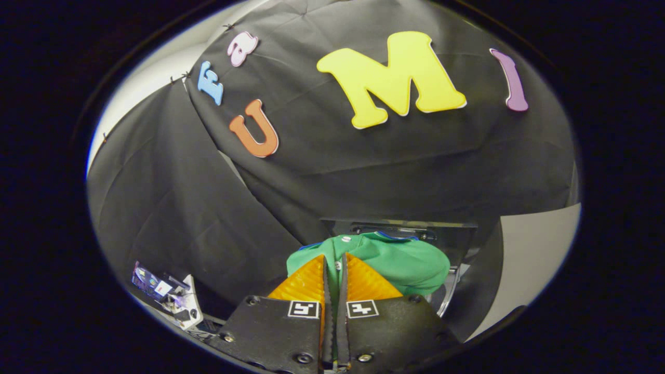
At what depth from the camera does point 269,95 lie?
0.513 m

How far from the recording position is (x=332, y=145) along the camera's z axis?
24.22 inches

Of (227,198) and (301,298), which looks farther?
(227,198)

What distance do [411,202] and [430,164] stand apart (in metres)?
0.244

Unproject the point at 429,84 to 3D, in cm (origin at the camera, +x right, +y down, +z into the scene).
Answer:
(25.7, -33.2, 31.6)

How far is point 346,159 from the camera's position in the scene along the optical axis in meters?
0.641

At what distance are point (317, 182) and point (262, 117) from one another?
43.5 cm

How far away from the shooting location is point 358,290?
0.273 feet

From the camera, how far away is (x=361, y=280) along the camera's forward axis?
0.096m

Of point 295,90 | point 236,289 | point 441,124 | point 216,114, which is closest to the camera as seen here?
point 441,124

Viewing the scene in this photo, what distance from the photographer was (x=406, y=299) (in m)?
0.061

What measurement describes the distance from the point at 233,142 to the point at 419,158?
0.945 metres

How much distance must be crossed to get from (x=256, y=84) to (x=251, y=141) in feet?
1.132

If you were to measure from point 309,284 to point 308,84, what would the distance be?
0.583 meters

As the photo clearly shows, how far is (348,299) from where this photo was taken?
0.241 feet

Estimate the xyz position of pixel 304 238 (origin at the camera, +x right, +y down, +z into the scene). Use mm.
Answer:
(-262, 455, 1275)

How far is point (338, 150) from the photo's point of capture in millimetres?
623

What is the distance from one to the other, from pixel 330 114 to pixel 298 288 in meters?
0.559

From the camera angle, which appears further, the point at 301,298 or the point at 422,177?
the point at 422,177

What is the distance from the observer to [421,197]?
65.1 cm

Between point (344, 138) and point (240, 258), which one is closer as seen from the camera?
point (344, 138)

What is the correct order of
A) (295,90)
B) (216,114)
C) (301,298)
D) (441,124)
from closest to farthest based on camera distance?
(301,298)
(441,124)
(295,90)
(216,114)

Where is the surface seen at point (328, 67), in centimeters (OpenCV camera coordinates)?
(-2.6, -42.2, 36.9)
